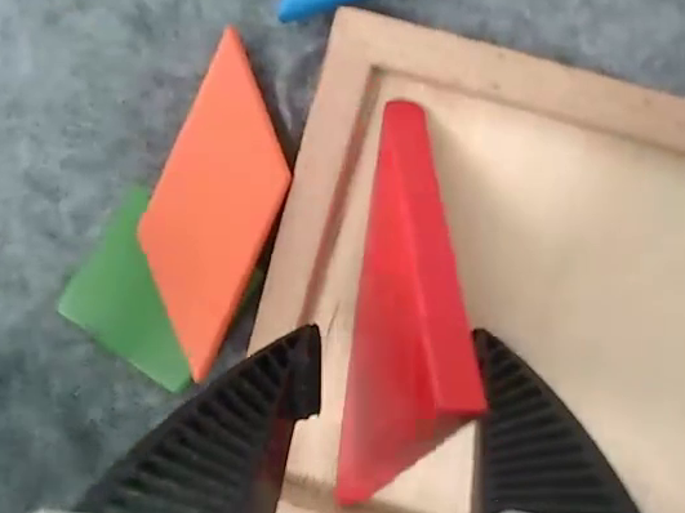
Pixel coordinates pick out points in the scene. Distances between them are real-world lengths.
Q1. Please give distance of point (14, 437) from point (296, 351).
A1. 94 mm or so.

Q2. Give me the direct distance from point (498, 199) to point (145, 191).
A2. It's about 81 mm.

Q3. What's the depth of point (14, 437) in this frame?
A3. Around 157 mm.

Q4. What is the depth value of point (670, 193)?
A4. It's about 126 mm away.

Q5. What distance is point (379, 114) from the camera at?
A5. Roughly 130 mm from the viewpoint.

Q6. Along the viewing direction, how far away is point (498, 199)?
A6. Around 131 mm.

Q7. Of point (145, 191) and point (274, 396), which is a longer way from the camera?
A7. Point (145, 191) is further.

